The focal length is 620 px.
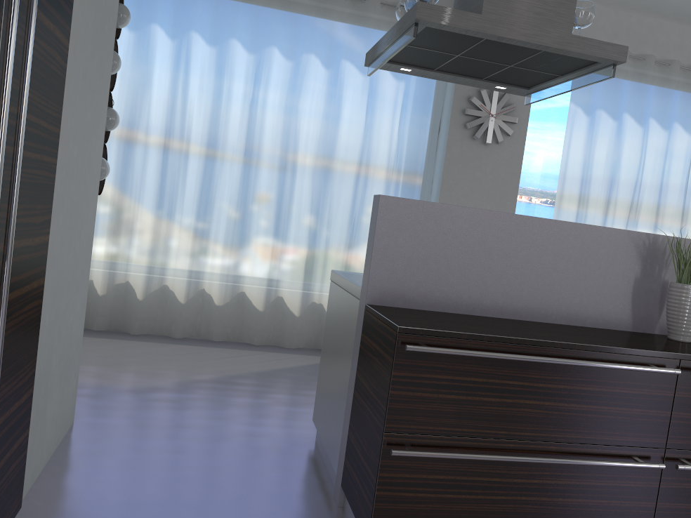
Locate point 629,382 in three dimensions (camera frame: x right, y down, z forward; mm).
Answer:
(1034, 449, 2262)

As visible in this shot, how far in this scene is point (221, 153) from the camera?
5246mm

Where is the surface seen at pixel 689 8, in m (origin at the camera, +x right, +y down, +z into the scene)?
(3.13, -2.28, 5.66)

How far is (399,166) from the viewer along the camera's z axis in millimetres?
5563

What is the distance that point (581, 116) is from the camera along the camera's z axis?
5844 millimetres

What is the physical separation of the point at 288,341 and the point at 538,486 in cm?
342

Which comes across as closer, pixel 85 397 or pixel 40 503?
pixel 40 503

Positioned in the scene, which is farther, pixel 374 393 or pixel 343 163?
pixel 343 163

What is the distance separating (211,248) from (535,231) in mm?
3289

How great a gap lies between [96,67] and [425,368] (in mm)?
1887

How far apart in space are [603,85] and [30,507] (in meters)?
5.70

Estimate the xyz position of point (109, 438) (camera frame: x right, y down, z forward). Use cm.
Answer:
(-113, 86, 298)

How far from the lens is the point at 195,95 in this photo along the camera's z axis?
5.14 metres

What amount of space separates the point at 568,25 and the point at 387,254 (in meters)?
1.27

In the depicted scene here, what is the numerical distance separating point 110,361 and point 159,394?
79 centimetres

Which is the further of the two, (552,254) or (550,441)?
(552,254)

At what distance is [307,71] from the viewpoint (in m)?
5.33

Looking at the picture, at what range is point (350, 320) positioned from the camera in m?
2.75

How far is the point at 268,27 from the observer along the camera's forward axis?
5227 mm

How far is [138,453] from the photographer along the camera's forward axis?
9.38 feet

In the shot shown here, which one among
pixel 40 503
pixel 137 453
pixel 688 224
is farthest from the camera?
pixel 688 224

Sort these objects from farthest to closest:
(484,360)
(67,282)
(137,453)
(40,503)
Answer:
(137,453) > (67,282) > (40,503) > (484,360)

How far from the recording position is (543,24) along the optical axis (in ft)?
8.67
